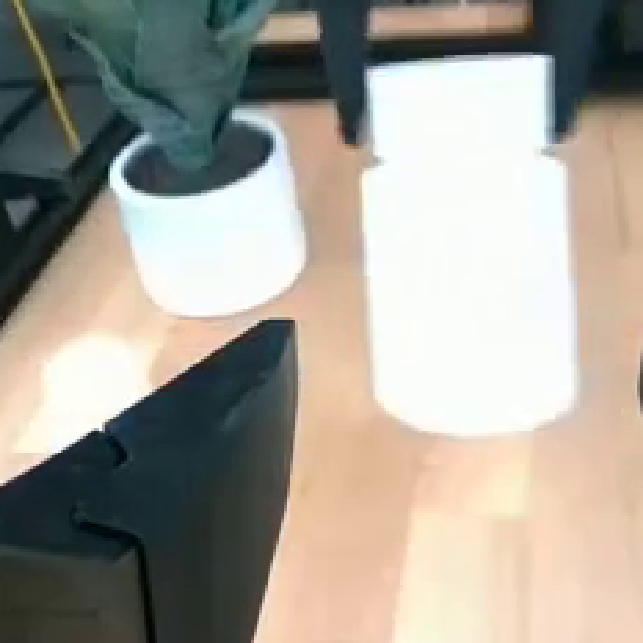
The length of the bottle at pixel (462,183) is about 7.1cm.
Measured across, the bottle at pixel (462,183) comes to 3.9cm.
